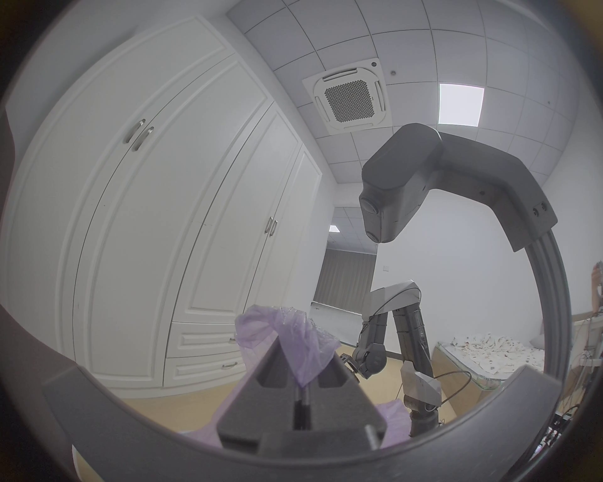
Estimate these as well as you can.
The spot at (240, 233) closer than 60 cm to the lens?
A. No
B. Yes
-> A
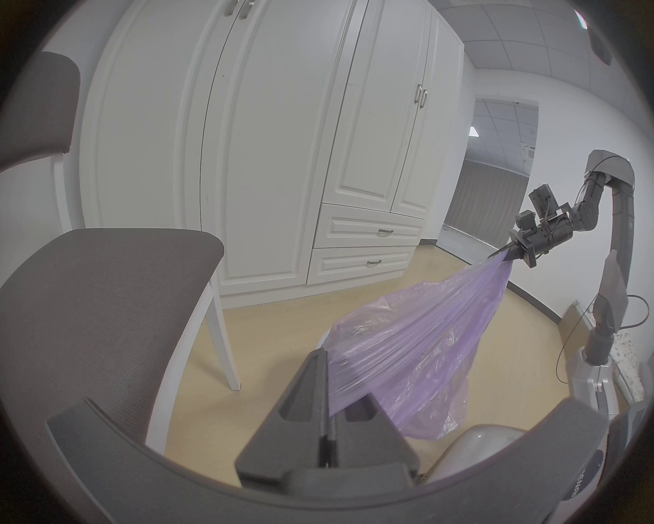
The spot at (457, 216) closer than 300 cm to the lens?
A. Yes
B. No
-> B
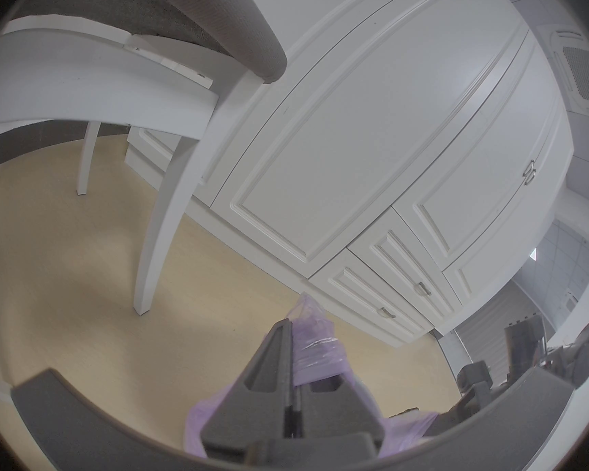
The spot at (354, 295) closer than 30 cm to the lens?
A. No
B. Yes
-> A
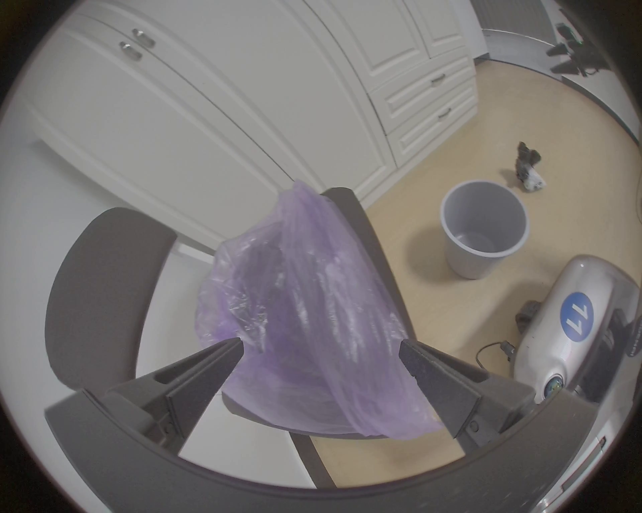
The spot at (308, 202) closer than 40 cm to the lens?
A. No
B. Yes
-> B
